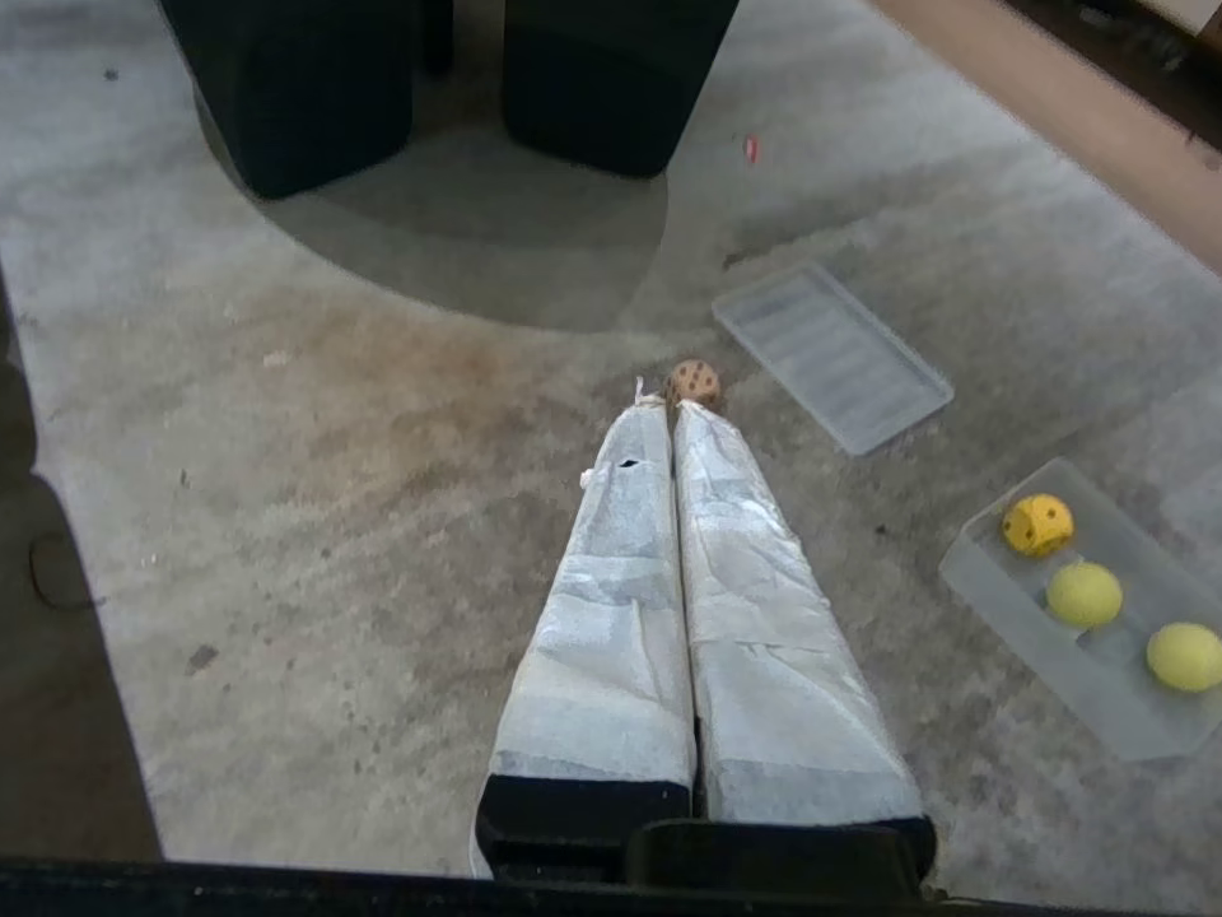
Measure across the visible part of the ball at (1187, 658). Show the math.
True size ≈ 6.6 cm
Edges: (1187, 623), (1187, 692)
Apparent size = 692 − 623 = 69 px
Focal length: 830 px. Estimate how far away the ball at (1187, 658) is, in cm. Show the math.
Depth = focal length × true size / apparent size = 830 × 6.6 / 69 = 79.4 cm
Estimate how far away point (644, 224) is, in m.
1.137
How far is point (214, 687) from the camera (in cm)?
71.0
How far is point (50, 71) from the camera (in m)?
1.161
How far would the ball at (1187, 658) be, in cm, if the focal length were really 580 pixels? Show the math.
Depth = focal length × true size / apparent size = 580 × 6.6 / 69 = 55.5 cm
